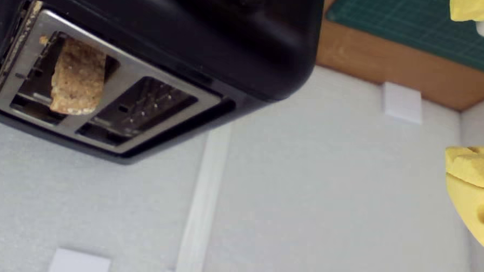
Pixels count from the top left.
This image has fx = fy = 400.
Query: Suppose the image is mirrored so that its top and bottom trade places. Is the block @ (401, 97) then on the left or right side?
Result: right
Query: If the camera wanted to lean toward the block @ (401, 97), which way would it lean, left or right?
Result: right
